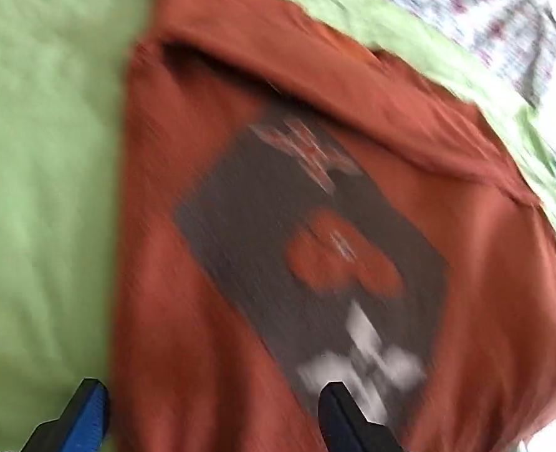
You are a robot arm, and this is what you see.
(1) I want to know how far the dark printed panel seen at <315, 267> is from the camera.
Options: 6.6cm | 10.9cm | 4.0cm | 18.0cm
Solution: 18.0cm
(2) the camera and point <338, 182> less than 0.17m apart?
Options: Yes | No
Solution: No
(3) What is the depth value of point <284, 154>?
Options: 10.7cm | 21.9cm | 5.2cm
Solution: 21.9cm
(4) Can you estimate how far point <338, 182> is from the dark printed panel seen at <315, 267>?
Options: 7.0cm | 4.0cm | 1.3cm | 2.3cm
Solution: 7.0cm
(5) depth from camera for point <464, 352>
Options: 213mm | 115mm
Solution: 213mm
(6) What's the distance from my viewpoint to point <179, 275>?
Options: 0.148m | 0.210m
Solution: 0.148m
